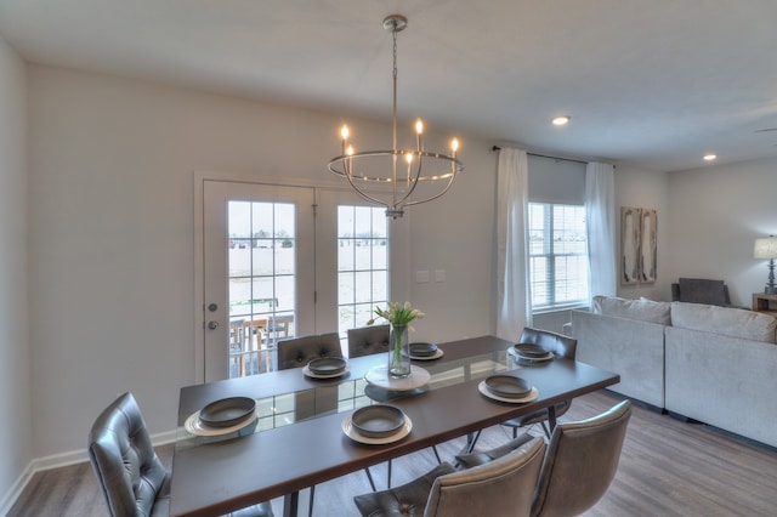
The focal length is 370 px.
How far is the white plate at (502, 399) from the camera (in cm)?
171.1
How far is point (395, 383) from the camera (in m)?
1.875
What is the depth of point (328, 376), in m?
1.993
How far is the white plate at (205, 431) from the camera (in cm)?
144.1
